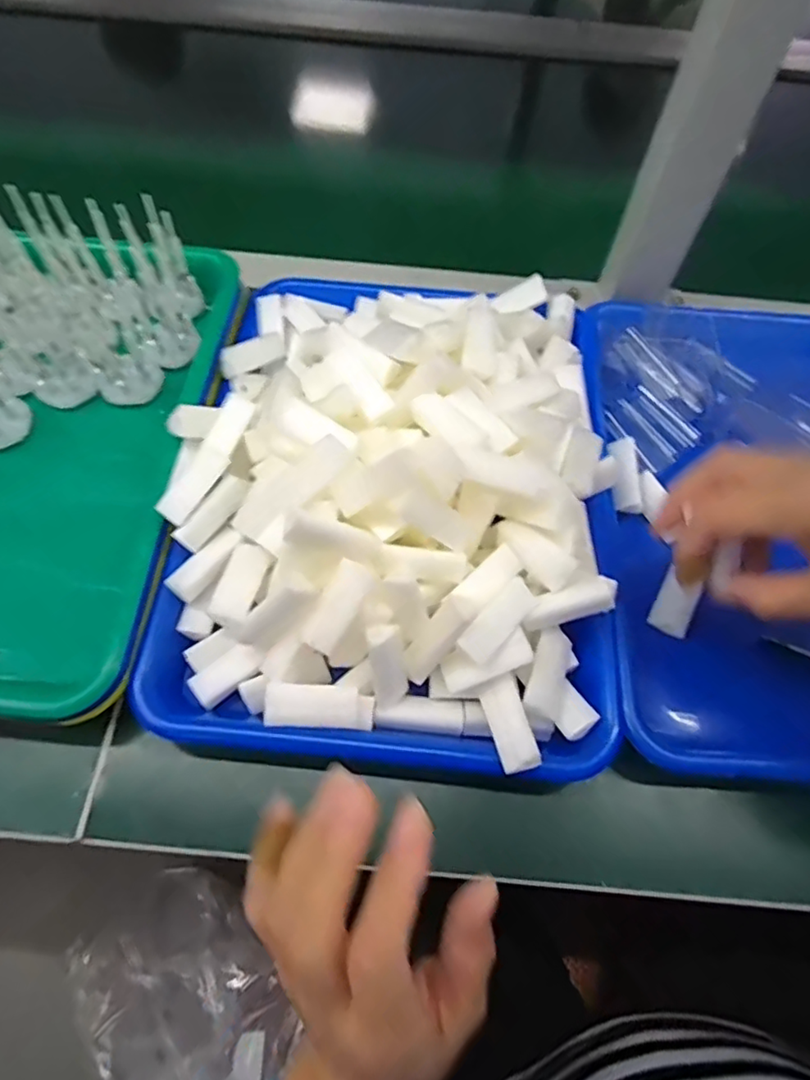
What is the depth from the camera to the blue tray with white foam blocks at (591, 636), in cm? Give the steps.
Edge pixels: (381, 284), (385, 777)
Physical size across the line of sight ≈ 28.2 cm
Size in pixels = sqrt((385 - 381)^2 + (777 - 284)^2) = 493 px
Focal length ≈ 600 px
Distance = focal length * physical size / size in pixels = 600 * 28.2 / 493 = 34.3 cm
